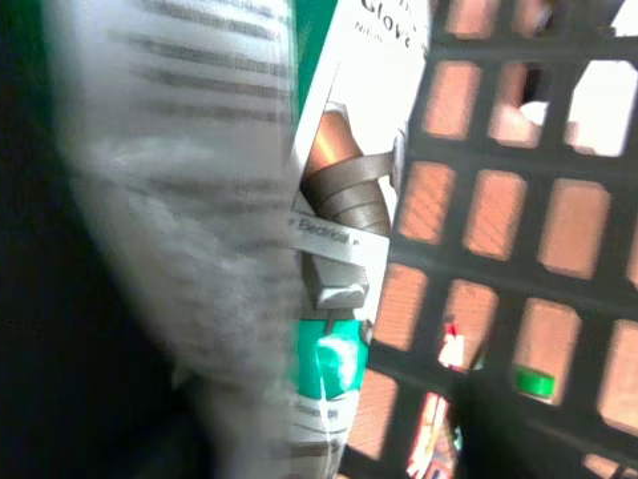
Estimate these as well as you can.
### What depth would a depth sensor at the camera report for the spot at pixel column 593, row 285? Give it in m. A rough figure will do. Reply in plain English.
Seen from the camera, the spot at pixel column 593, row 285 lies at a depth of 0.09 metres.

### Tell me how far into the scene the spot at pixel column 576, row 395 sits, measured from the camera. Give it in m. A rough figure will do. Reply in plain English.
The z-distance from the camera to the spot at pixel column 576, row 395 is 0.09 metres.

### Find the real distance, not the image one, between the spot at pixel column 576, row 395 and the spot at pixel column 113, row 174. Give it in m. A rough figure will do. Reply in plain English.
distance from the spot at pixel column 576, row 395 to the spot at pixel column 113, row 174 is roughly 0.11 metres

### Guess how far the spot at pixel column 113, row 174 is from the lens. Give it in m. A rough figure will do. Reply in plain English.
Seen from the camera, the spot at pixel column 113, row 174 lies at a depth of 0.09 metres.

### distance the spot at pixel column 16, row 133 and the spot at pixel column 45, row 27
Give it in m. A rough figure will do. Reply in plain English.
The spot at pixel column 16, row 133 and the spot at pixel column 45, row 27 sit about 0.02 metres from each other.

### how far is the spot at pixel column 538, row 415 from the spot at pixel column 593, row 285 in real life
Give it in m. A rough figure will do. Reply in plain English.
The distance from the spot at pixel column 593, row 285 to the spot at pixel column 538, row 415 is 0.03 metres.

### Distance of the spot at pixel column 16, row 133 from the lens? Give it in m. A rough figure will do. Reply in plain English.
The distance from the camera to the spot at pixel column 16, row 133 comes out to 0.09 metres.

